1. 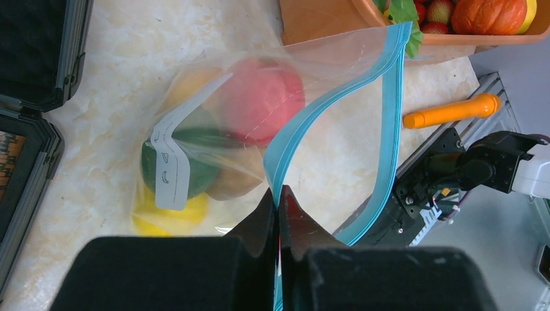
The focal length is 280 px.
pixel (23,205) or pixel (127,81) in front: pixel (23,205)
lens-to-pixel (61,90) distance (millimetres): 223
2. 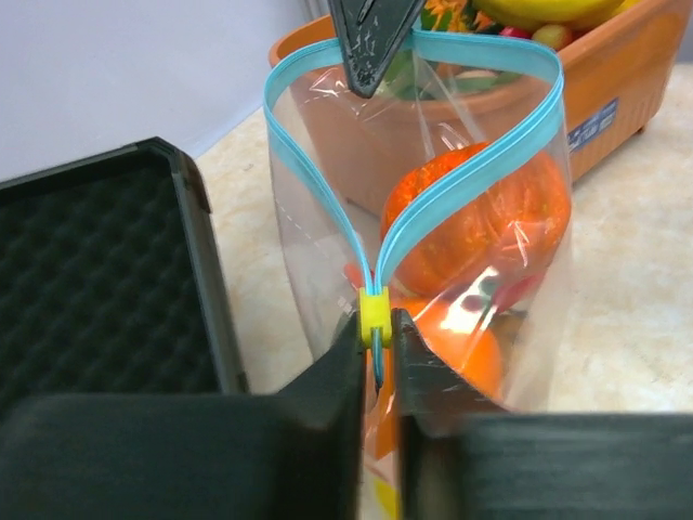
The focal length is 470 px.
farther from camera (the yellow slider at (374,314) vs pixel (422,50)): pixel (422,50)
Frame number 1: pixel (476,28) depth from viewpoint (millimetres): 344
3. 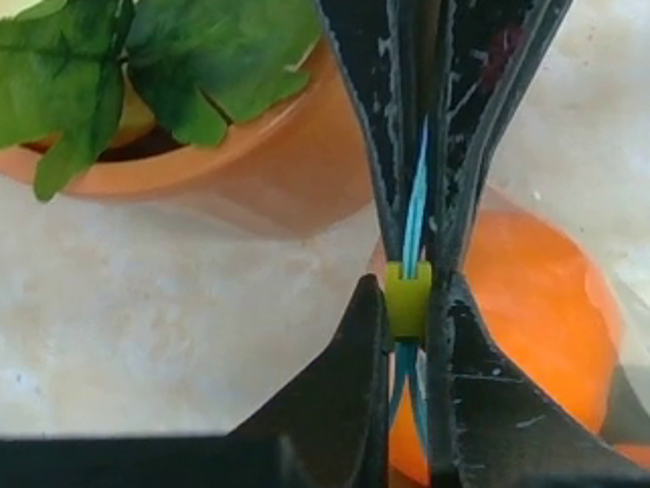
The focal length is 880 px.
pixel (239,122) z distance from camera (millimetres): 232
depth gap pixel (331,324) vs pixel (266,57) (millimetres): 157
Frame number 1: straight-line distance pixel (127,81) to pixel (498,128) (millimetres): 720
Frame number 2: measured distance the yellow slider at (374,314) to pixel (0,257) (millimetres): 322
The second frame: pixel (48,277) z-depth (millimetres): 333
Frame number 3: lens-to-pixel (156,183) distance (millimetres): 237
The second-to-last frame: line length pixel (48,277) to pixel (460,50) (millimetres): 304
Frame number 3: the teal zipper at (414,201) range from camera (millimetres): 139
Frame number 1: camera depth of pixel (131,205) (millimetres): 302
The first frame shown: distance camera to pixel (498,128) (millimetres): 612
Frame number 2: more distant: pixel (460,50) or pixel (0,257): pixel (0,257)
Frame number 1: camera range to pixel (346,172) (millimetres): 433
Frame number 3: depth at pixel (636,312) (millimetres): 355
